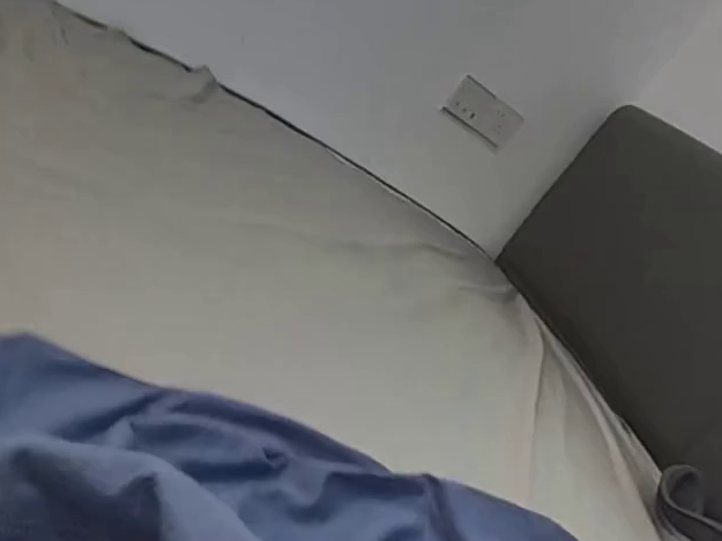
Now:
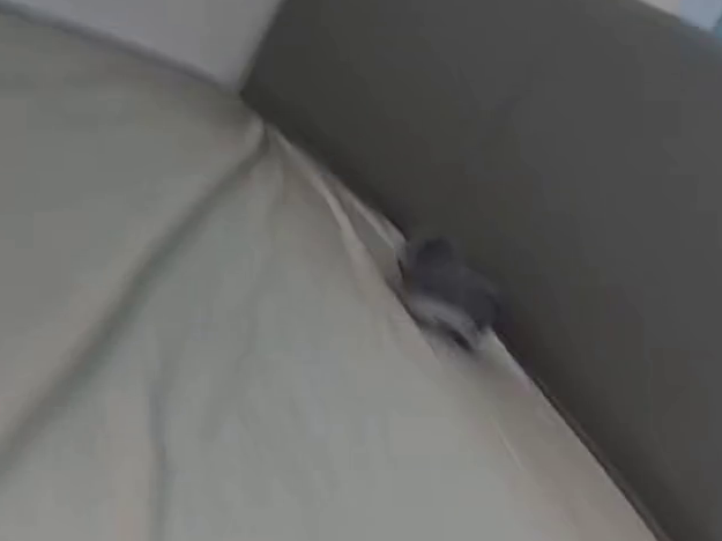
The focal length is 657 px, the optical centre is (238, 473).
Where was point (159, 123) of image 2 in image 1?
[464, 309]
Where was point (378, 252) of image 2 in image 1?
[630, 474]
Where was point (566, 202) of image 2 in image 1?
out of view
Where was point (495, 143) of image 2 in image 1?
out of view
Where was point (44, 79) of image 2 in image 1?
[372, 243]
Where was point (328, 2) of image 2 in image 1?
[599, 199]
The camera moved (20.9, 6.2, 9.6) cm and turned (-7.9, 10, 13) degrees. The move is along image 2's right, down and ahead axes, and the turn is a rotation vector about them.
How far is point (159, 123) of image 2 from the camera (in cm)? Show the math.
In image 1: (464, 309)
Lens distortion: too large to triangulate
Depth ≈ 82.8 cm
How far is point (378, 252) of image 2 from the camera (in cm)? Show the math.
In image 1: (630, 474)
Lens distortion: too large to triangulate
Depth ≈ 84.2 cm
